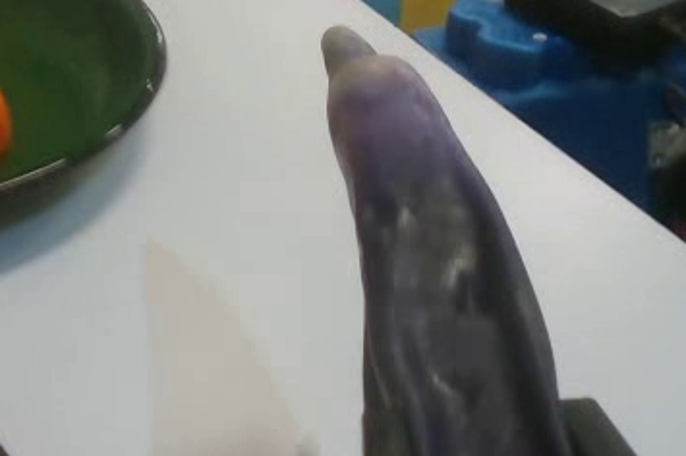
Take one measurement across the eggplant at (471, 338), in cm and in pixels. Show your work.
True span ≈ 2.9 cm
Endpoints: (364, 364), (544, 321)
Span in the image = √((544 − 364)² + (364 − 321)²) = 185 px
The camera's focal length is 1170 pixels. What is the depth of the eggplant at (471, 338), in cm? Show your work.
Depth = focal length × true span ÷ span in the image = 1170 × 2.9 ÷ 185 = 18.3 cm
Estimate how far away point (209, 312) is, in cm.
37.0
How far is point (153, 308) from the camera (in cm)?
37.0
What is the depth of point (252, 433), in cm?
32.9
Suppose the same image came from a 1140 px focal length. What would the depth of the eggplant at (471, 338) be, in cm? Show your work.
Depth = focal length × true span ÷ span in the image = 1140 × 2.9 ÷ 185 = 17.9 cm
